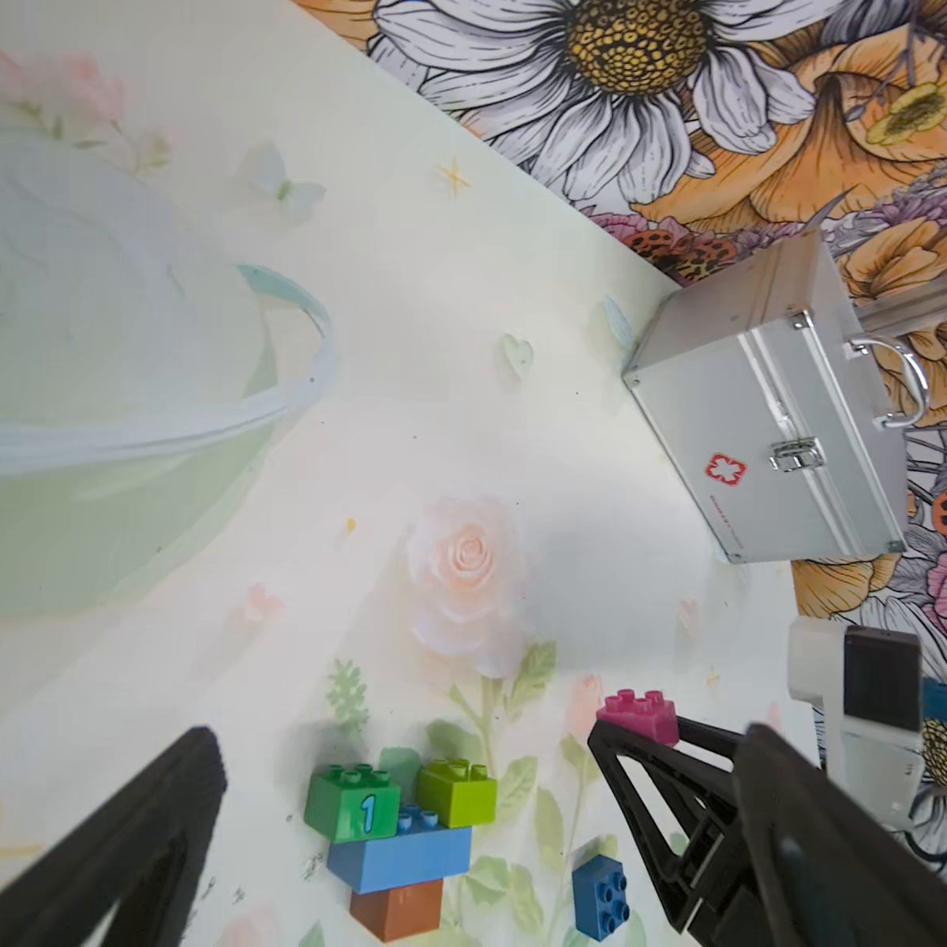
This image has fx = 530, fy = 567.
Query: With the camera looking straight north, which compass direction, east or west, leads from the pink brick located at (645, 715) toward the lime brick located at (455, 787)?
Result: west
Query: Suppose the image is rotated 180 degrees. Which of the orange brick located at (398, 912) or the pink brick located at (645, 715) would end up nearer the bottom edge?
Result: the pink brick
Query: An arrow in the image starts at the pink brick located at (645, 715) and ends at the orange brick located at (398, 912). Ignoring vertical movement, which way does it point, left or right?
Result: left
